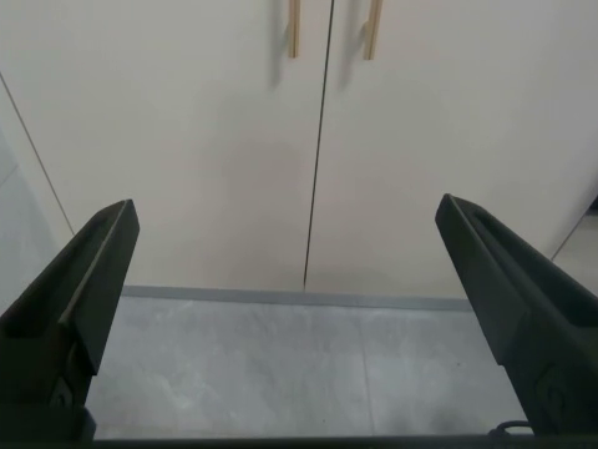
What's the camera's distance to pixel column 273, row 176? 60.5 centimeters
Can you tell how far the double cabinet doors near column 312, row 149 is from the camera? 57.4 centimeters
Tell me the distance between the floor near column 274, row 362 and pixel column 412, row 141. 46.5 centimeters
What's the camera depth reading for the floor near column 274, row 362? 76.3 centimeters
